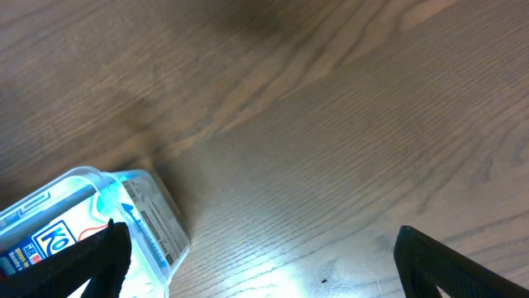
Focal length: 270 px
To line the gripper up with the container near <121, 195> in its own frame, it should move 12.7 cm to the left and 6.7 cm down.
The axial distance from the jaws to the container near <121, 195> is 12.8 cm.
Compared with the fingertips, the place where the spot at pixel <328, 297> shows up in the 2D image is lower.
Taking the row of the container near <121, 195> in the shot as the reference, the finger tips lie below it.
